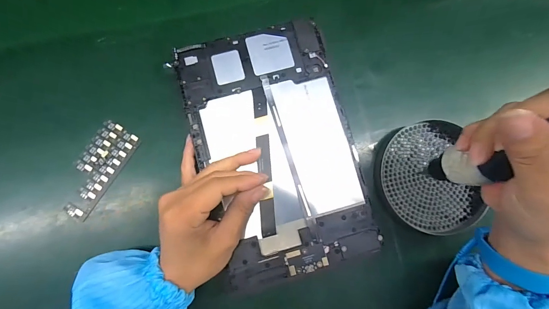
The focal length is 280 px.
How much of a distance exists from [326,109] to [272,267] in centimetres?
16.0

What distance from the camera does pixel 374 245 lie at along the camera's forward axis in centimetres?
26.2

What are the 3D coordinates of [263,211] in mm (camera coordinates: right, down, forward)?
(-11, 54, 265)

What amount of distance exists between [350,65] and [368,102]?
0.048 meters

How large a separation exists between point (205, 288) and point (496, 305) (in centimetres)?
26.0

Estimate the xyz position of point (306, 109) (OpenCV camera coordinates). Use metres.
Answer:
(0.032, -0.045, 0.282)

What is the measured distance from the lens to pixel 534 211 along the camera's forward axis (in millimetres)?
161

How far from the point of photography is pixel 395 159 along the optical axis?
0.293 m

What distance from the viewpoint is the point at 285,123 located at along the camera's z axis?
0.913ft

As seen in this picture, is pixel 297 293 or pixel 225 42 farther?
pixel 297 293

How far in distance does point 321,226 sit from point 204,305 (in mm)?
157

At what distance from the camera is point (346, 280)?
310 millimetres

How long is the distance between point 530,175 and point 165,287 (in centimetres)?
25.7

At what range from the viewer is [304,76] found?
28.3cm

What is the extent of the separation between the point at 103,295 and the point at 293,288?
19.1cm

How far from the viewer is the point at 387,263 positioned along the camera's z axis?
29.3 centimetres

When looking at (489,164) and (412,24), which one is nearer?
(489,164)

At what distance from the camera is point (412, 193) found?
11.41 inches

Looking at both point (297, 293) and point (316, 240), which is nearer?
point (316, 240)

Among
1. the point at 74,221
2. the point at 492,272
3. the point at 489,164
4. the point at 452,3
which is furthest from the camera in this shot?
the point at 452,3

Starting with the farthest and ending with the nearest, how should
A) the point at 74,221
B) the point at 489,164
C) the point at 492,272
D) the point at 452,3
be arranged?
the point at 452,3 > the point at 74,221 > the point at 492,272 > the point at 489,164

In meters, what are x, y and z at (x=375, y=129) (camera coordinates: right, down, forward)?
(0.109, -0.027, 0.302)

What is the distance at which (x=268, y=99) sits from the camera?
27.9 cm
